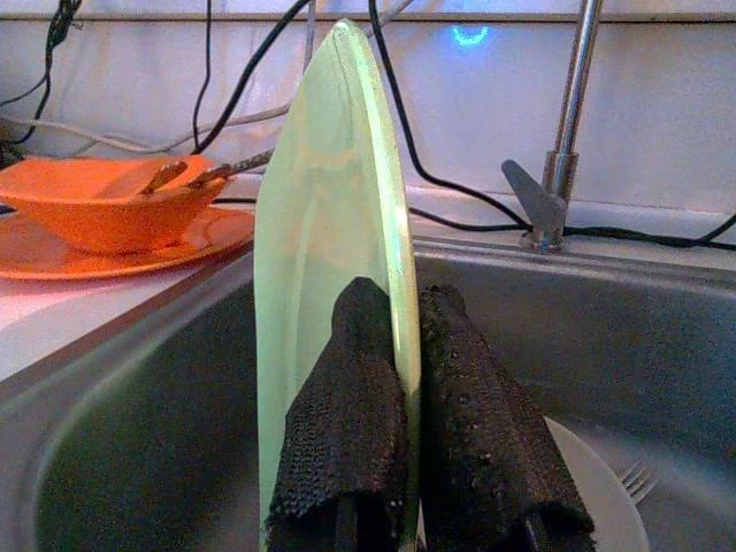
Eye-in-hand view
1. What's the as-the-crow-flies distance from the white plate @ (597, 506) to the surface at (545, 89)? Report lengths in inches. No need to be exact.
14
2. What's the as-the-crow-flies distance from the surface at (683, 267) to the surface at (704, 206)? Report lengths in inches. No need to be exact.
4
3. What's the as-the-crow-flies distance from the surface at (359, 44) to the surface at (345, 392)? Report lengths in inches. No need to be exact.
3
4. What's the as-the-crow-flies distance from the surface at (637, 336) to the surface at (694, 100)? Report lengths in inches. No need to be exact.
8
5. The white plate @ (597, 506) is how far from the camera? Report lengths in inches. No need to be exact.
12
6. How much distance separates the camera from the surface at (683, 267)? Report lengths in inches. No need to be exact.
15
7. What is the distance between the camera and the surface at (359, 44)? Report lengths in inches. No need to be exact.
4
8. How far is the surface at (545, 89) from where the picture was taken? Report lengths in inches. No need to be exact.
17
